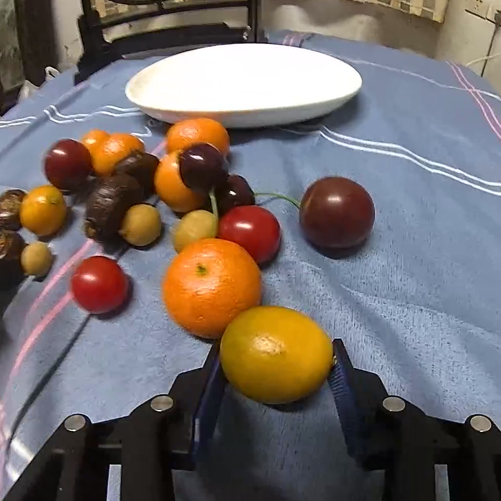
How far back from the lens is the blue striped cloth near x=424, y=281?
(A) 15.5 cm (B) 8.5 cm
A
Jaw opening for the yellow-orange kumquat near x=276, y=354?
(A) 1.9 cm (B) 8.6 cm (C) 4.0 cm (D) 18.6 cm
C
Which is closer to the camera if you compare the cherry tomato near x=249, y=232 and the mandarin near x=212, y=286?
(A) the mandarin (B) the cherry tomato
A
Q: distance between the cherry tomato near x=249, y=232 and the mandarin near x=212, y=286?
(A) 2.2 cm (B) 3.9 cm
B
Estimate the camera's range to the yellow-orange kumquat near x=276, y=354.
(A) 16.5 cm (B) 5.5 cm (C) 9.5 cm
C
